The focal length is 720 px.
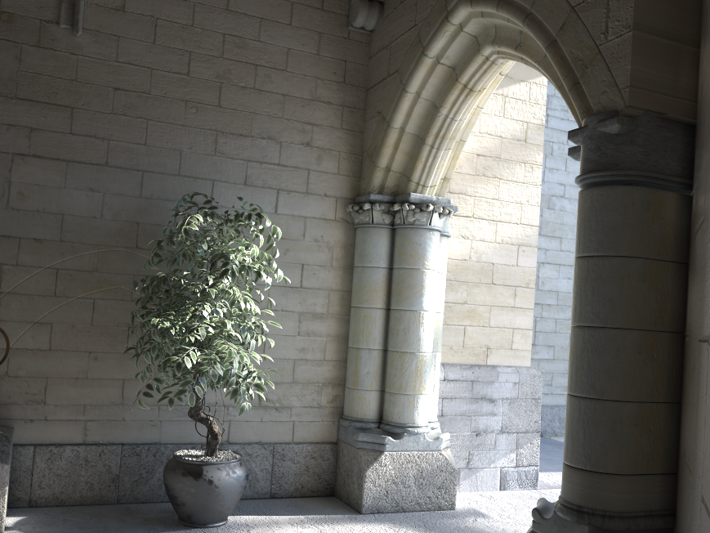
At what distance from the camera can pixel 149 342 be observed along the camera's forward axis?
3258 mm

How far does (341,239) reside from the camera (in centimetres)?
423

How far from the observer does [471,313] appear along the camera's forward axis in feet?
15.0

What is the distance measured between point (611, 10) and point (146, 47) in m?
2.40

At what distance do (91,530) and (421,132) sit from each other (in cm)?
257

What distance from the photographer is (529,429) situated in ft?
15.3

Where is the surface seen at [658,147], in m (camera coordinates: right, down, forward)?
(1.00, -0.39, 2.38)

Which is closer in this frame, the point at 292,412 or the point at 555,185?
the point at 292,412

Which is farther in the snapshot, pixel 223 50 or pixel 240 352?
pixel 223 50

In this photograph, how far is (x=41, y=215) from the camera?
3.58 metres

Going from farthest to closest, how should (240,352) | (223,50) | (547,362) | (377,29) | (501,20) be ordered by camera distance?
(547,362) → (377,29) → (223,50) → (240,352) → (501,20)

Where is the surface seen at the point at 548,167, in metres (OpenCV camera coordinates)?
(1.93, -0.99, 7.26)

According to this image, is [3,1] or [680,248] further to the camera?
[3,1]

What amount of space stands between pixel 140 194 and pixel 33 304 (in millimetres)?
764

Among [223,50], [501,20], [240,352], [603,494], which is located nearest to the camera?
[603,494]

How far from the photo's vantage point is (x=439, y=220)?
4047 mm

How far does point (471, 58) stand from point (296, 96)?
1.07 meters

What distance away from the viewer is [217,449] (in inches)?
143

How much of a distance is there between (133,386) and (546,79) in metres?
3.26

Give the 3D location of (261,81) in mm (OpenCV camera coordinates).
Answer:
(-523, -1028, 4067)

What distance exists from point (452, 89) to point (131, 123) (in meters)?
1.66

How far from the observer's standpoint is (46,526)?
321cm

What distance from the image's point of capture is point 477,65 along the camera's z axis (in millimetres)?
3568
